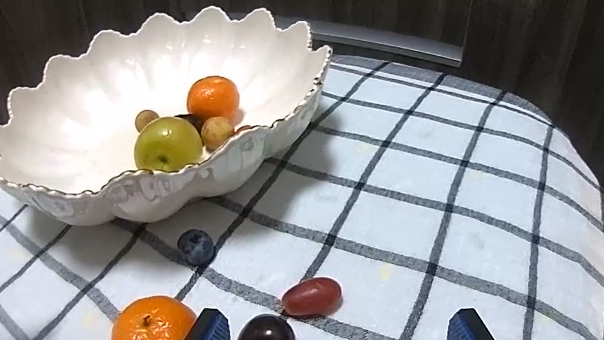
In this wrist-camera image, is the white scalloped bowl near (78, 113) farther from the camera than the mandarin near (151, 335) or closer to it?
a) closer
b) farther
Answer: b) farther
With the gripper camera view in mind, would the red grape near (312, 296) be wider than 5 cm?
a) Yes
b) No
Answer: b) No
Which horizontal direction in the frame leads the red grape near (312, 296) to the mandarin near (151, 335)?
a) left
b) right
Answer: a) left
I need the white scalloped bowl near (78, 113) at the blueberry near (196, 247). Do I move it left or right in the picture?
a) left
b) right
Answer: b) right
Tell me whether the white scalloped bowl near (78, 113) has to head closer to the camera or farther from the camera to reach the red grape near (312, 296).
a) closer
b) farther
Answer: a) closer
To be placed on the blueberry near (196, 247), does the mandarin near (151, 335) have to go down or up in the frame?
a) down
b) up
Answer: b) up
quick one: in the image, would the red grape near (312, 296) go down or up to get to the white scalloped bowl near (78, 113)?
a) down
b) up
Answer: b) up
